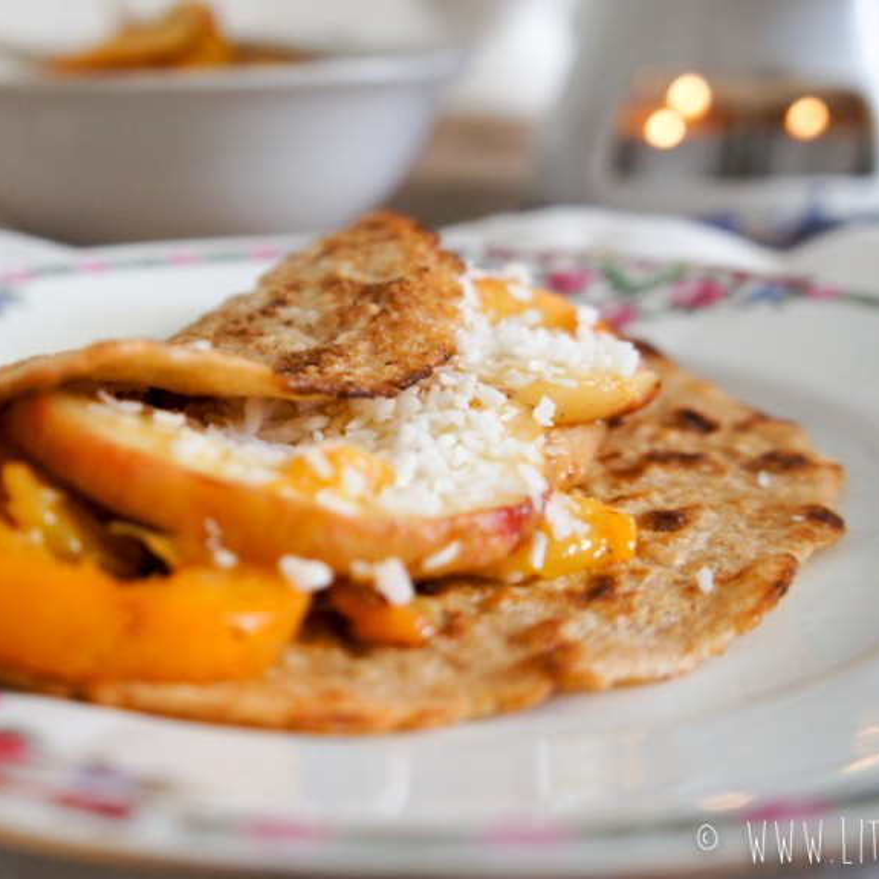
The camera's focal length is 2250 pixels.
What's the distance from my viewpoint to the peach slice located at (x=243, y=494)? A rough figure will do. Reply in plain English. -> Somewhere near 310 mm.
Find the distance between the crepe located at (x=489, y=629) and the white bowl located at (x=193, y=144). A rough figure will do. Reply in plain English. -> Around 286 mm.
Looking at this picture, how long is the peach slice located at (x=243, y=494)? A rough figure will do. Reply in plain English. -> Estimated 71 mm.
